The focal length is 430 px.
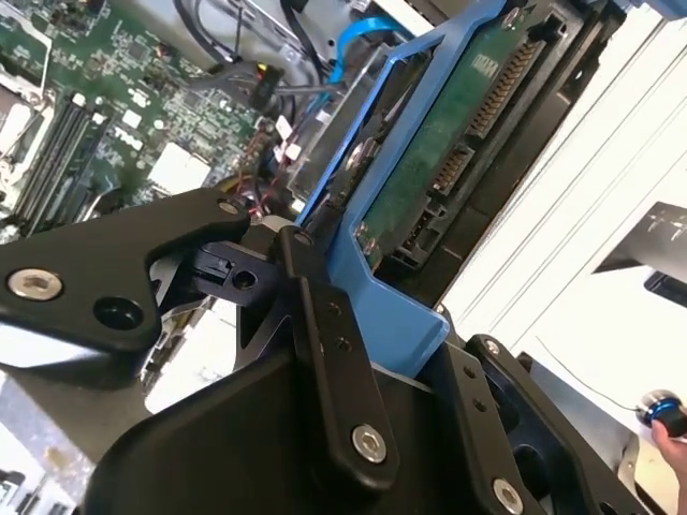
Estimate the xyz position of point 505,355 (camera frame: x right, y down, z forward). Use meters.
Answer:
(0.047, 0.029, 0.121)

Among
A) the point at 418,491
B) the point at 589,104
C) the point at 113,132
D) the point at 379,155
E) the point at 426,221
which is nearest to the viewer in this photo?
the point at 418,491

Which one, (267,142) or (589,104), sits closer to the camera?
(267,142)

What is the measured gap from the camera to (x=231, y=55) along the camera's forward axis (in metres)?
0.393

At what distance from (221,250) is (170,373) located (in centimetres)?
25.9

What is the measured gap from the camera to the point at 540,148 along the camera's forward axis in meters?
0.111

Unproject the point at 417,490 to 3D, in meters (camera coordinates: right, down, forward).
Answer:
(0.013, 0.041, 0.073)

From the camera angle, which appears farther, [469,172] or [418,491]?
[469,172]

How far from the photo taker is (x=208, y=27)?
1.285ft

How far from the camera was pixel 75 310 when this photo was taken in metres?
0.065

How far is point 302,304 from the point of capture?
90 mm

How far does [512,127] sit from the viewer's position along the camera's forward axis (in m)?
0.110

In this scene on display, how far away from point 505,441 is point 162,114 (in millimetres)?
413

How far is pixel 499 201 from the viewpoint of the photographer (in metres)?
0.114

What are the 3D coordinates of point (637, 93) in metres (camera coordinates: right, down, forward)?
(0.320, -0.175, 0.455)

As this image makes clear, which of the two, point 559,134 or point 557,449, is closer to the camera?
point 557,449

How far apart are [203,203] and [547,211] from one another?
0.480 metres

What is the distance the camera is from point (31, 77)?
1.244 feet

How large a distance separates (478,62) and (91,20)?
0.395 meters

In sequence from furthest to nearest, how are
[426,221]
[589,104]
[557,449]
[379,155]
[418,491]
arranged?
[589,104] > [379,155] > [426,221] > [557,449] > [418,491]

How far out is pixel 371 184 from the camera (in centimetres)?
13.2

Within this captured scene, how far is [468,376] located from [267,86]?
372 mm
